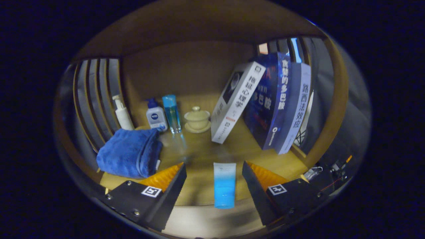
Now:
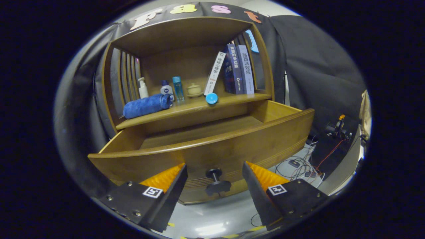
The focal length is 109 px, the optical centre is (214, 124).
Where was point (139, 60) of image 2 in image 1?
[119, 61]
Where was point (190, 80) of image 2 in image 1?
[192, 96]
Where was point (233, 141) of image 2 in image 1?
moved
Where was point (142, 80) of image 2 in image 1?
[118, 99]
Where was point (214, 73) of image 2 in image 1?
[237, 108]
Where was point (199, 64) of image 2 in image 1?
[210, 71]
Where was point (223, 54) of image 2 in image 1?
[262, 70]
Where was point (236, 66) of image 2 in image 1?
[281, 106]
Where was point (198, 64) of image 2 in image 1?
[209, 72]
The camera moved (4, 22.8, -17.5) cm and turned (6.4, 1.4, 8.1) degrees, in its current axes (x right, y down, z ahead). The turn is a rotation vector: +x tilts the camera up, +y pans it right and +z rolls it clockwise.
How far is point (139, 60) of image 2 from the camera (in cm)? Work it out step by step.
Match in image 1: (119, 61)
Lens distortion: too large to triangulate
Estimated depth: about 40.2 cm
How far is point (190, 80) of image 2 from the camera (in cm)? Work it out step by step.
Match in image 1: (192, 96)
Lens distortion: too large to triangulate
Estimated depth: about 55.9 cm
